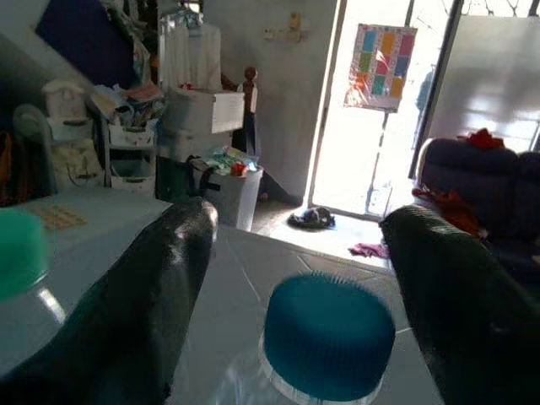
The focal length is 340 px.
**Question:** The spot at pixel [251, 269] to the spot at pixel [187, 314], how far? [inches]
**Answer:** 18.1 inches

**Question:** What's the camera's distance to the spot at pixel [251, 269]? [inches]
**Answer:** 20.9 inches

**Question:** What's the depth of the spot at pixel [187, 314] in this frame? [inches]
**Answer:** 3.0 inches

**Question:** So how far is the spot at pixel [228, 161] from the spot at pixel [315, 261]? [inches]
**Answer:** 45.3 inches

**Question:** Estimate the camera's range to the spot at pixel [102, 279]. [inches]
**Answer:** 2.5 inches

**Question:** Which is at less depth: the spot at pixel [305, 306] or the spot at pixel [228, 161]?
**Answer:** the spot at pixel [305, 306]

